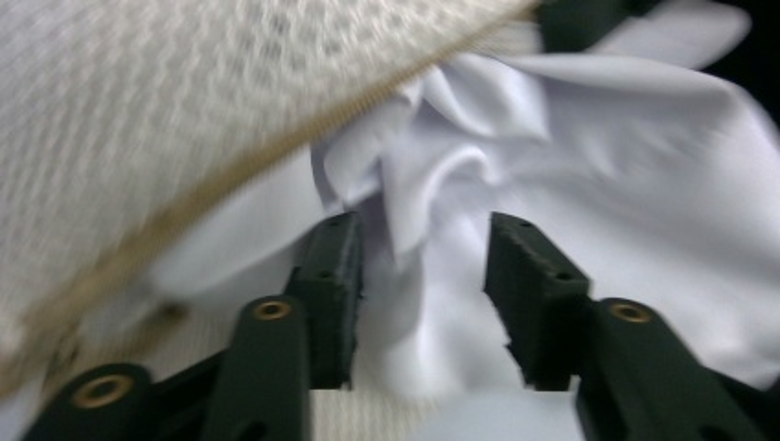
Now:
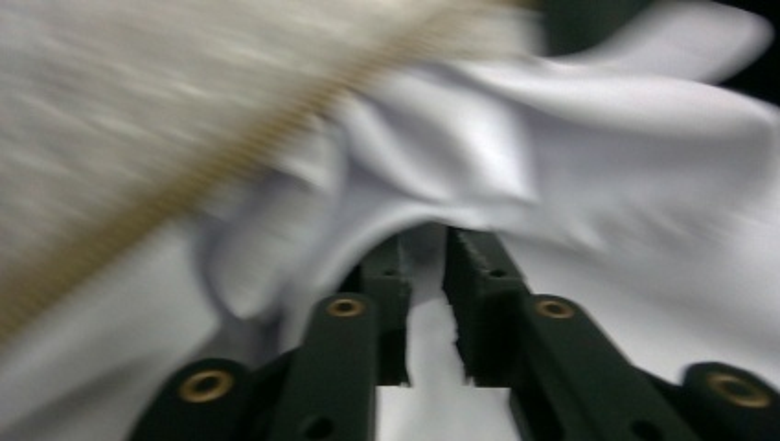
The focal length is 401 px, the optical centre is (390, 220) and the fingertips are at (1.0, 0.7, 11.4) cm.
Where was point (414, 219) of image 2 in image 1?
[463, 160]
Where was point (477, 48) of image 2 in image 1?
[497, 47]
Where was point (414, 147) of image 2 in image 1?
[472, 102]
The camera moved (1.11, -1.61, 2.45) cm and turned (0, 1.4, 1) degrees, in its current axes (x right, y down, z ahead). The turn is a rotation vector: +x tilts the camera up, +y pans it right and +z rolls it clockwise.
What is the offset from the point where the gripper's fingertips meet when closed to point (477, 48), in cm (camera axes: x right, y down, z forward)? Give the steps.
Match in image 1: (497, 47)
Lens distortion: too large to triangulate
Depth ≈ 10.2 cm
Right of the camera = (x - centre x) · depth / focal length = (477 - 390) · 10.2 / 401 = 2.2 cm
Down from the camera = (y - centre y) · depth / focal length = (48 - 220) · 10.2 / 401 = -4.4 cm
Offset = (right, down, depth) - fingertips = (2.2, -4.4, 10.2) - (1.0, 0.7, 11.4) = (1.2, -5.1, -1.2) cm
Is that point where the fingertips would close? no
